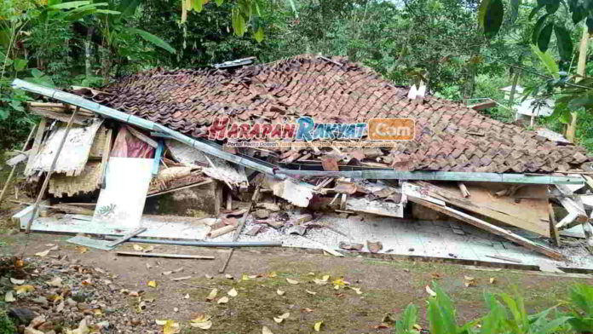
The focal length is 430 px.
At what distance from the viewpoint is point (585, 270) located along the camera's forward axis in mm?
6168

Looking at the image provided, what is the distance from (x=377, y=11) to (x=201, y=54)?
6.30 m

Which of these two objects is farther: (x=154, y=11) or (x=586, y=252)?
(x=154, y=11)

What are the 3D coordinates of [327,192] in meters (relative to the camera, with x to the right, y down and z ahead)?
(0.52, 0.44, 7.21)

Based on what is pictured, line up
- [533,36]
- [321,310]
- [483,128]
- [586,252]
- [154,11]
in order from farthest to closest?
[154,11], [483,128], [586,252], [321,310], [533,36]

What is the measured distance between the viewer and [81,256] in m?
5.92

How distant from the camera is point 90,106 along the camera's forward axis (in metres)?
7.53

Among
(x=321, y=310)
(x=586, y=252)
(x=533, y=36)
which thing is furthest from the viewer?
(x=586, y=252)

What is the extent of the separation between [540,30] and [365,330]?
356cm

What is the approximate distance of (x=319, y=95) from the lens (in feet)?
30.4

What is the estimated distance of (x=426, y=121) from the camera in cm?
835

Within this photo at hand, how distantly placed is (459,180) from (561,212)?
7.63 ft

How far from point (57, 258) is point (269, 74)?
634 centimetres

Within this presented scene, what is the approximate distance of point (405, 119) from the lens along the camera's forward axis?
806cm

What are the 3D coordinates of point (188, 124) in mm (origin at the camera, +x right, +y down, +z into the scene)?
(-1915, -749, 7594)

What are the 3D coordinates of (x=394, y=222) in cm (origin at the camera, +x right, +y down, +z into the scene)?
(169, 96, 733)

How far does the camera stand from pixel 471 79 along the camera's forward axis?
47.9 ft

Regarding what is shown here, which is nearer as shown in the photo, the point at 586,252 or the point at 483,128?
the point at 586,252

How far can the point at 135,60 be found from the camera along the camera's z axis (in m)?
13.6

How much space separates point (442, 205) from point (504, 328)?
16.8ft

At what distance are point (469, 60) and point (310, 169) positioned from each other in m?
8.72

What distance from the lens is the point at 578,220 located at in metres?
6.73

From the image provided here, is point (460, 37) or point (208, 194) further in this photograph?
point (460, 37)
